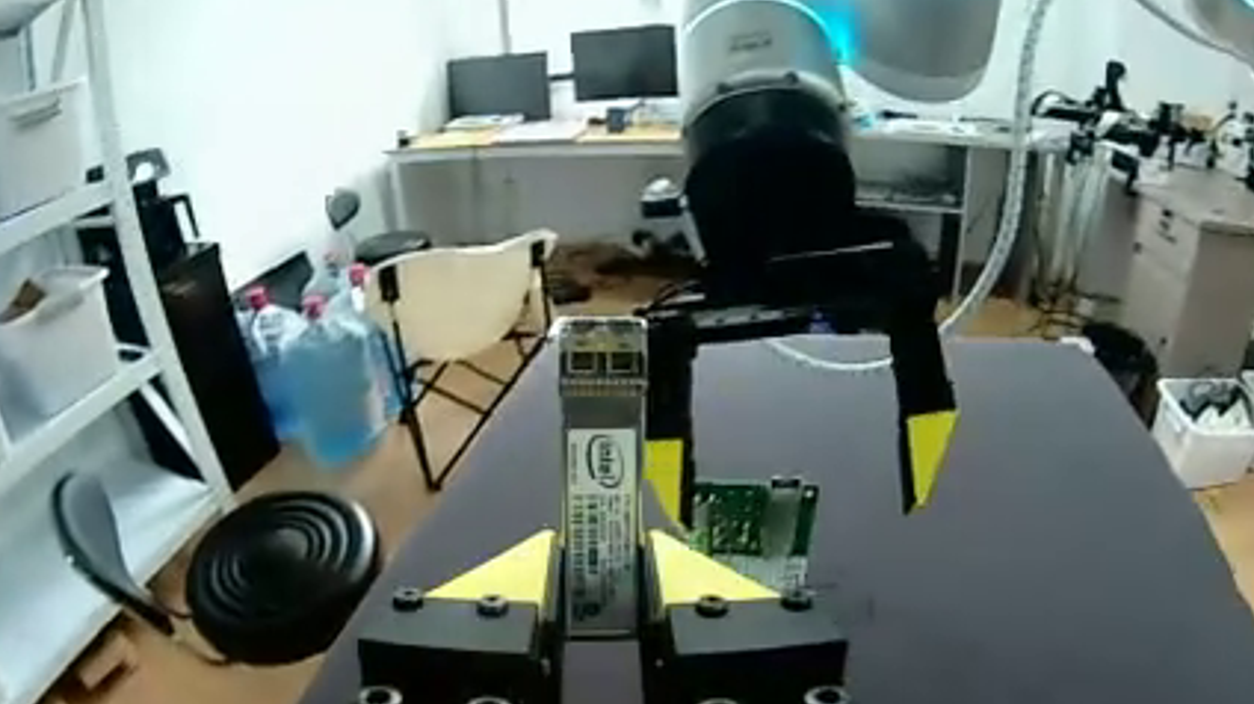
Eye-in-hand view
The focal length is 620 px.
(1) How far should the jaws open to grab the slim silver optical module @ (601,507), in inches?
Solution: 0.5 inches
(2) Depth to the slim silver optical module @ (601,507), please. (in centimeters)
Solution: 10.0 centimeters
